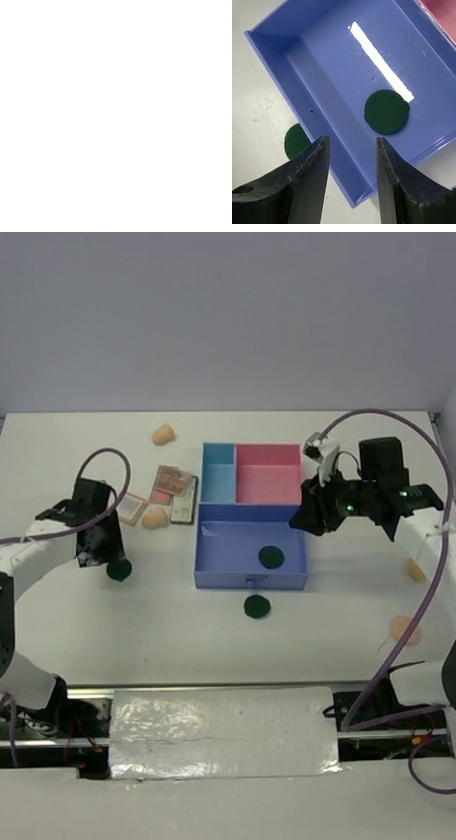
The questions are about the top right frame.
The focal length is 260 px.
How far do the arm's fingertips sit from the blue tray near (284,71), in meters? Return JSON.
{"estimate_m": 0.194}
